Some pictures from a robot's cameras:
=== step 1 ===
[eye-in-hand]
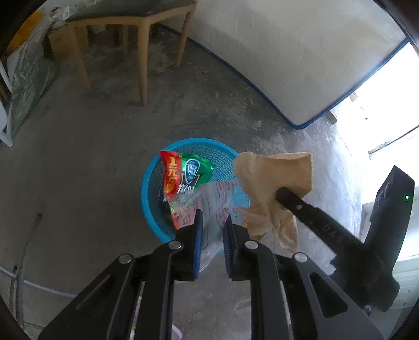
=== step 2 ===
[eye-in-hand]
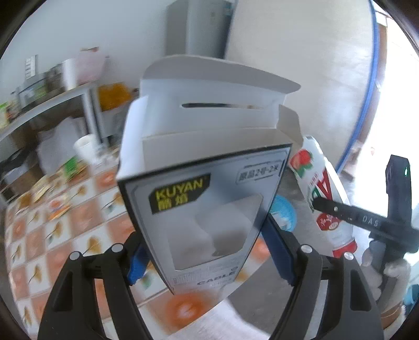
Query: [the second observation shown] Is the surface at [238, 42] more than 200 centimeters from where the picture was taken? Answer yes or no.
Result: no
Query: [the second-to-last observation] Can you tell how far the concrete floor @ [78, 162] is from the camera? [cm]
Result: 45.1
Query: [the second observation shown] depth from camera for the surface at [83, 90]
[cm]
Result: 57.1
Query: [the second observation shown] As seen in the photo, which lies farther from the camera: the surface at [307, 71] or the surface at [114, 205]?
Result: surface at [307, 71]
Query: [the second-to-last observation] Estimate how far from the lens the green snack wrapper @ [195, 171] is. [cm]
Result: 37.7
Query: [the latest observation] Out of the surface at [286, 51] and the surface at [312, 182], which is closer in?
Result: surface at [312, 182]
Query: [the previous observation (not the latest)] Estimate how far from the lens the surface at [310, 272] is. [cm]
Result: 5.2
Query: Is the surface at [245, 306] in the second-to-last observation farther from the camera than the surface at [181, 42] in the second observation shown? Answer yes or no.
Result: no
